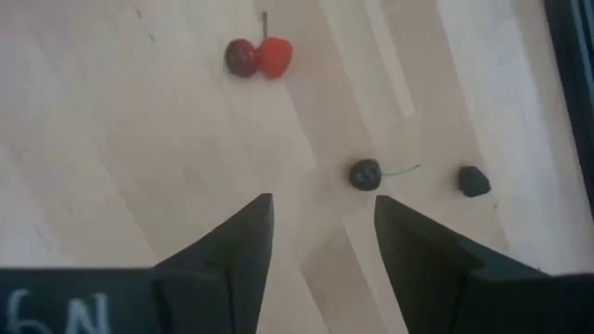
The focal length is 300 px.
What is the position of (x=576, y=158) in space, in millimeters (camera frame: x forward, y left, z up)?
(301, -278, 10)

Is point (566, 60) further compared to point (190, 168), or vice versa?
point (566, 60)

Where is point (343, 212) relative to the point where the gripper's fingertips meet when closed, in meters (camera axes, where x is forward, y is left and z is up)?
(0.149, -0.028, -0.020)

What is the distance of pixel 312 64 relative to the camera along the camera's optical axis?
248 millimetres

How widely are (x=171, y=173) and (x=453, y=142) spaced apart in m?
0.243

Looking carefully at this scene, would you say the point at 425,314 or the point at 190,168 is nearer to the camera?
the point at 425,314

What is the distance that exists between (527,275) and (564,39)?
329 mm

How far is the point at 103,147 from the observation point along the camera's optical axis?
0.221 m

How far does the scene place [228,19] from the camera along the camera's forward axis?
0.770ft

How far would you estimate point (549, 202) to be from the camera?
297 millimetres

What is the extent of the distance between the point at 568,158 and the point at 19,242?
479mm

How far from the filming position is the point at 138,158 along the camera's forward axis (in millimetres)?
226

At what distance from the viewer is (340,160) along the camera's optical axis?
256 mm

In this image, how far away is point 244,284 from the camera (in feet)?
0.249

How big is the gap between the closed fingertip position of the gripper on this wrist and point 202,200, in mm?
153

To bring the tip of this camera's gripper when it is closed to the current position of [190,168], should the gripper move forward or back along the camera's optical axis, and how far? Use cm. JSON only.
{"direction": "forward", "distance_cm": 12.4}

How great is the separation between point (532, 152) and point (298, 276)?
25.3 centimetres

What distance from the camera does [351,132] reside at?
10.10 inches

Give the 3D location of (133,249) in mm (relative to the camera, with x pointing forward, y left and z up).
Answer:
(228, 125, -61)

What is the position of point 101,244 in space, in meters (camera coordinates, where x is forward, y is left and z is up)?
(0.223, 0.146, -0.057)

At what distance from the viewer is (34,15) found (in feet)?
0.690

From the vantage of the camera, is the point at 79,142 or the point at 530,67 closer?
the point at 79,142

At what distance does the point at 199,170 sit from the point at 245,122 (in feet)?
0.170

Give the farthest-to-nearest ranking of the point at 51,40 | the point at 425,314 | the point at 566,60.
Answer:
the point at 566,60, the point at 51,40, the point at 425,314

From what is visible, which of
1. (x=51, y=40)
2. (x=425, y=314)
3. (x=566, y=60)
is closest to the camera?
(x=425, y=314)

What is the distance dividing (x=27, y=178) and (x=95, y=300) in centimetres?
24.4

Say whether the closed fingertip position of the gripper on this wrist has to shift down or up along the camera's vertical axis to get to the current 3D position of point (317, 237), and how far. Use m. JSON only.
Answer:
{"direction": "down", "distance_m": 0.040}
